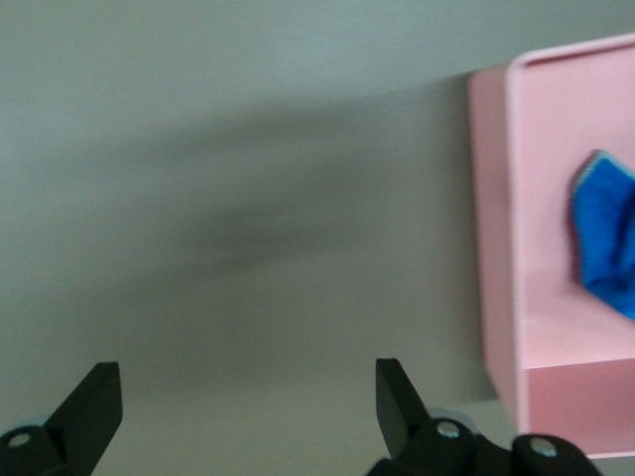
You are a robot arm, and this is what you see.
What is the forward (approach-axis) distance from the jaw tips to the blue cloth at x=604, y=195?
Answer:
For the fingertips to be even with the blue cloth, the arm must advance 8.3 inches.
How far does the hand have to reach forward to get level with the pink bin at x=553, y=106?
Answer:
The pink bin lies ahead of the gripper tips, along the gripper axis, by 8.4 inches.
You're trying to reach the pink bin. Move left or right?
Answer:
Relative to the gripper, the pink bin is on the right.
left or right for the blue cloth
Answer:
To bring the tool in line with the blue cloth, nudge it right.
